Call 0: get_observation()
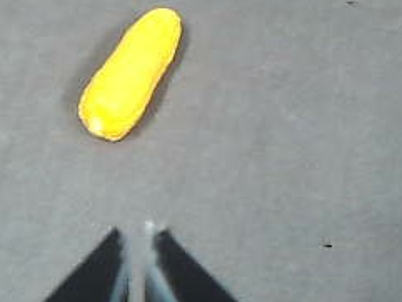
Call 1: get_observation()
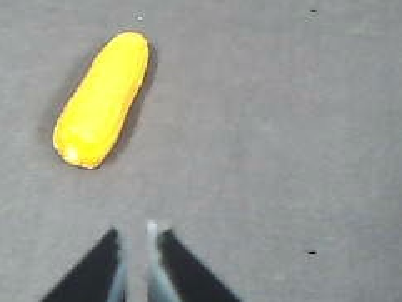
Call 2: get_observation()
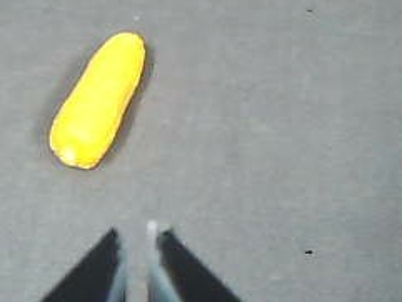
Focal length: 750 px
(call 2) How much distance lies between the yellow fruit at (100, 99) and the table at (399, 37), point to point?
10.7 inches

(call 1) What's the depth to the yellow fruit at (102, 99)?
21.7 inches

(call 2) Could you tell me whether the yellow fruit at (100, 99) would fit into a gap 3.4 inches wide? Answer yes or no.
Yes

